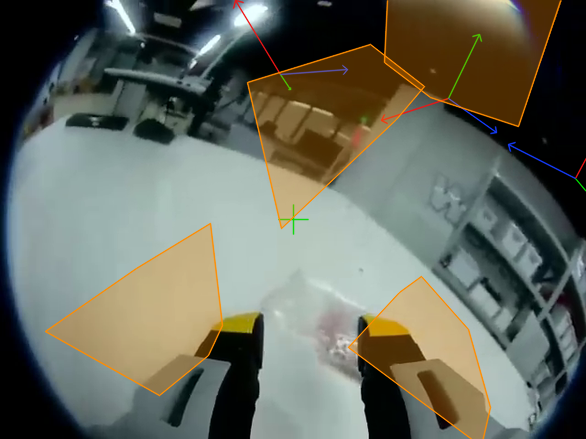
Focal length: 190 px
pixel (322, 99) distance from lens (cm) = 329.8
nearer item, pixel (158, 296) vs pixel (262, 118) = pixel (158, 296)
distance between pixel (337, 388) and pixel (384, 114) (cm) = 309.3
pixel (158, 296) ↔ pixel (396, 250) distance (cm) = 66.8
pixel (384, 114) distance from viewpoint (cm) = 235.7
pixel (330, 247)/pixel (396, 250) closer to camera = pixel (330, 247)
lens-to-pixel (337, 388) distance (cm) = 10.5
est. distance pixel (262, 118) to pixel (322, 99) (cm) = 155.8
